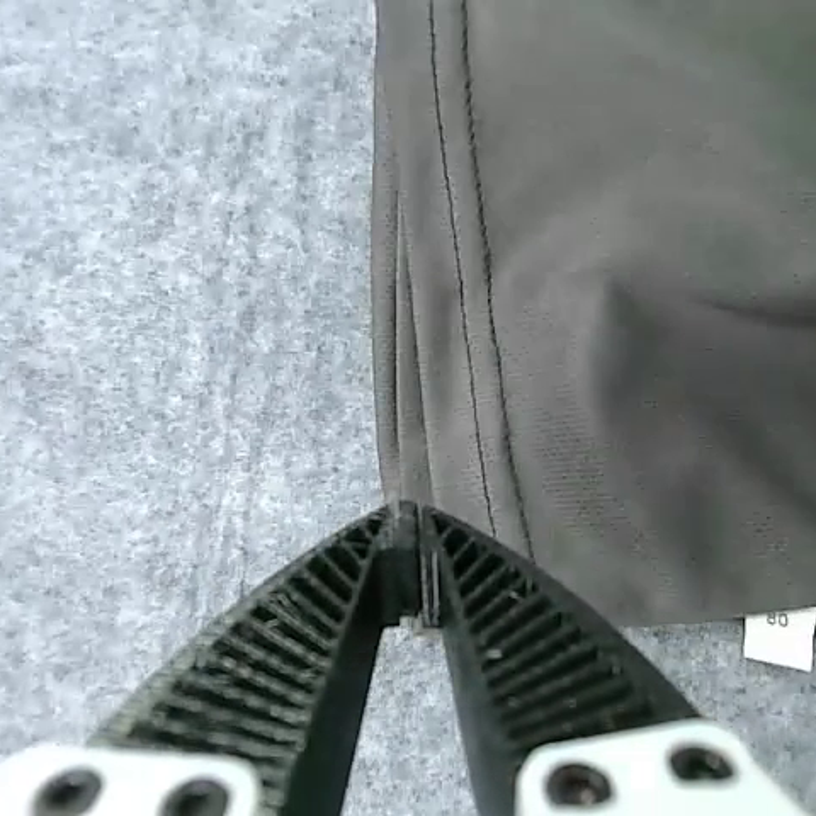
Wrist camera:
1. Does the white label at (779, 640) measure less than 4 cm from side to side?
yes
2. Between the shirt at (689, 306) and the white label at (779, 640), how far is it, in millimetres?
77 mm
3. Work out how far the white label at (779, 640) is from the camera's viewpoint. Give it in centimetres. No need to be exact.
17 cm
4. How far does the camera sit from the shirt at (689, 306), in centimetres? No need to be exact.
15 cm
